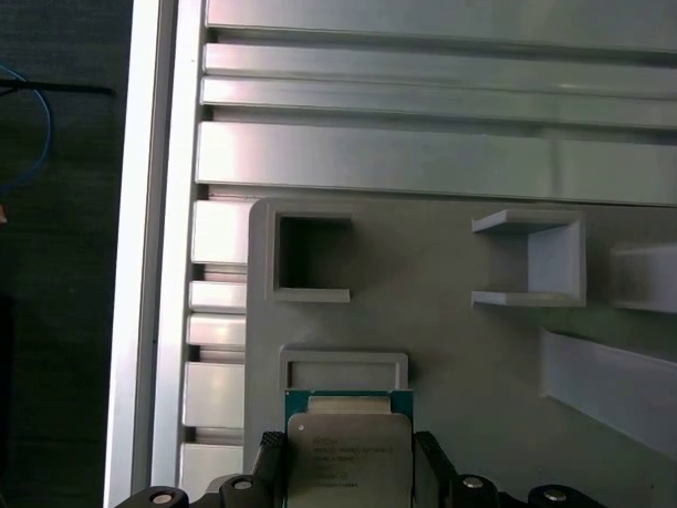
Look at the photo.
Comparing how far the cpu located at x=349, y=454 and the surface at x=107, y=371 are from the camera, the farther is the surface at x=107, y=371.
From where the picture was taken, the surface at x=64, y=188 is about 41.2 inches away.
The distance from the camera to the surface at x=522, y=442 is 8.2 inches.
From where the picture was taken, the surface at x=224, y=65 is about 8.6 inches away.
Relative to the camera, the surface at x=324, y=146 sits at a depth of 8.6 inches.
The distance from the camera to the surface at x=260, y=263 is 8.2 inches.
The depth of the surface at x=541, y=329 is 8.3 inches.
